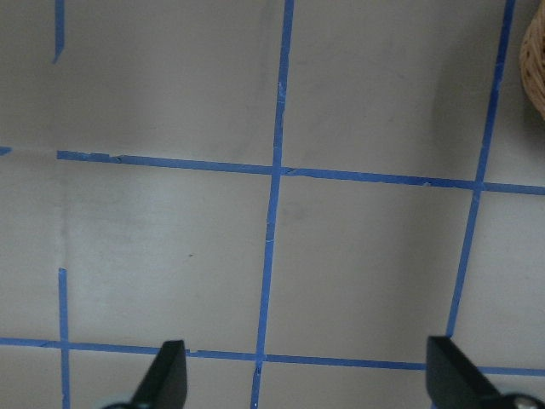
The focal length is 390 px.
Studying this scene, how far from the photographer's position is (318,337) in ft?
1.634

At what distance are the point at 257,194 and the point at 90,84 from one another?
0.219 metres

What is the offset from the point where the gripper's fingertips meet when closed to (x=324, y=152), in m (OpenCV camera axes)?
(0.043, -0.116, 0.290)

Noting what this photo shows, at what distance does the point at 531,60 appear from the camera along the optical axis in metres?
0.380

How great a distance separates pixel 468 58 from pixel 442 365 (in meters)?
0.398

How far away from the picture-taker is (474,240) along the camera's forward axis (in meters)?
0.475

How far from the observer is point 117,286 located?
47.9cm

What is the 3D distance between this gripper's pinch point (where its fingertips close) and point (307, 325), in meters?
0.349

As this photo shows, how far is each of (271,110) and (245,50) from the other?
0.225 feet

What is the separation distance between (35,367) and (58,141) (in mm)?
291

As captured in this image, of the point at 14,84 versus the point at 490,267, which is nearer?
the point at 14,84

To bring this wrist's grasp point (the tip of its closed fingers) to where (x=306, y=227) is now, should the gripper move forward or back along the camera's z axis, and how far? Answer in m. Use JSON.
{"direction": "forward", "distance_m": 0.308}

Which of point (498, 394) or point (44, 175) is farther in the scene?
point (44, 175)

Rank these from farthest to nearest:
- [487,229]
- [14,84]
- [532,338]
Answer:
[532,338] > [487,229] > [14,84]

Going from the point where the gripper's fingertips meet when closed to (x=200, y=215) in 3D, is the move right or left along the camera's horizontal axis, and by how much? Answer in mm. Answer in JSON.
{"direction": "left", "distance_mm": 101}

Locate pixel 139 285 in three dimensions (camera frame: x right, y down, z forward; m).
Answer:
(-0.168, 0.101, 0.479)

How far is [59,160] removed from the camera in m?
0.446

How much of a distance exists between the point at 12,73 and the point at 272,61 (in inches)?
11.16

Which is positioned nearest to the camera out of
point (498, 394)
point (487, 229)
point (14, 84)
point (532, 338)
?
point (498, 394)

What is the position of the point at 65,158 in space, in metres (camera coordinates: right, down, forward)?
(-0.241, -0.049, 0.446)

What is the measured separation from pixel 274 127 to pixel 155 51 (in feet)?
0.498

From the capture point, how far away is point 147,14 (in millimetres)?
417

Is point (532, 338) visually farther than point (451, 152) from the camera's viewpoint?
Yes

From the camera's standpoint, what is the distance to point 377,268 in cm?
48.0

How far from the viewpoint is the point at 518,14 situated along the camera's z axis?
1.384 feet

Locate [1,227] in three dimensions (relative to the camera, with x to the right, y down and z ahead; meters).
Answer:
(-0.325, 0.031, 0.460)

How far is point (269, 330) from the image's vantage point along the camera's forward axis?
1.622 feet
